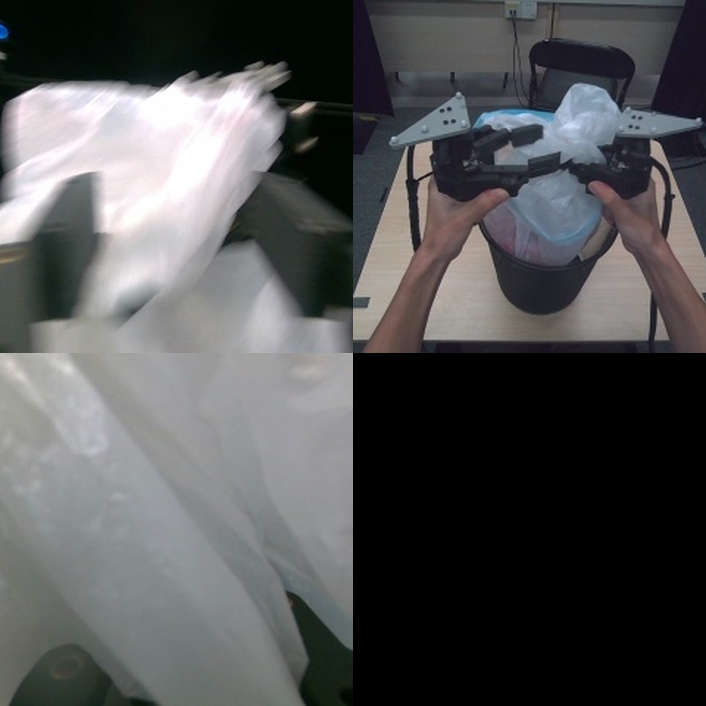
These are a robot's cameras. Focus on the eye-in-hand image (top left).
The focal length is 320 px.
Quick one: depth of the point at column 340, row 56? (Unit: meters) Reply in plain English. Looking through the camera, the point at column 340, row 56 is about 0.957 m away.
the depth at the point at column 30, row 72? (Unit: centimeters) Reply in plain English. The depth of the point at column 30, row 72 is 130.8 cm.
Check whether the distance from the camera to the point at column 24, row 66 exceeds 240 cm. no
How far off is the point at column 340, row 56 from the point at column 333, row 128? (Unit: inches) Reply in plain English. Between the point at column 333, row 128 and the point at column 340, row 56, the distance is 9.0 in.
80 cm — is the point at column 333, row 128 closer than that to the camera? no
